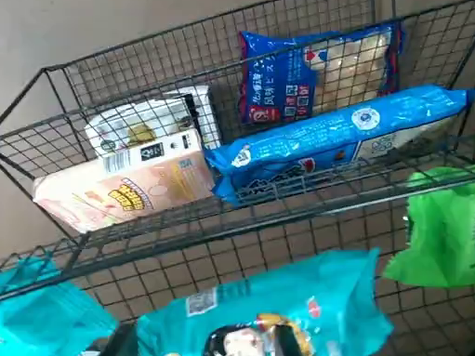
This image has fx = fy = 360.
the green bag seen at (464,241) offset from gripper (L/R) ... right: 3.9 in
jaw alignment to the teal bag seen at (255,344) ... right: 0.8 in; down: 0.2 in
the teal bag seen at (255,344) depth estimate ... 6.2 in
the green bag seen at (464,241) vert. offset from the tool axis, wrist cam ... up: 1.8 in
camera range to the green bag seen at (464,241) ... 5.4 in
